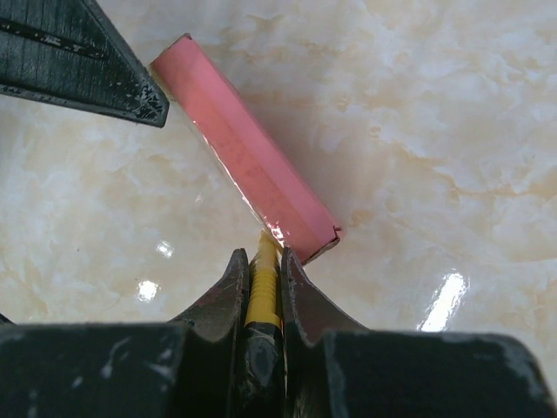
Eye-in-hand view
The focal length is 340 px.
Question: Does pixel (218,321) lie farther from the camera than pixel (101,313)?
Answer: no

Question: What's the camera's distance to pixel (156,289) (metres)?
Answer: about 0.256 meters

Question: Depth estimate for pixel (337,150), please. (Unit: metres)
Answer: about 0.232 meters

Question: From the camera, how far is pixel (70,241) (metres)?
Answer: about 0.275 meters

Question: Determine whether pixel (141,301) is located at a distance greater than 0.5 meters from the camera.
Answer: no

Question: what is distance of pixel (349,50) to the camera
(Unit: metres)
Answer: about 0.233 meters

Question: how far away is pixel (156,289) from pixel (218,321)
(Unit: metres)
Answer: about 0.198 meters

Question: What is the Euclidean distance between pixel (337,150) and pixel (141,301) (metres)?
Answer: about 0.183 meters

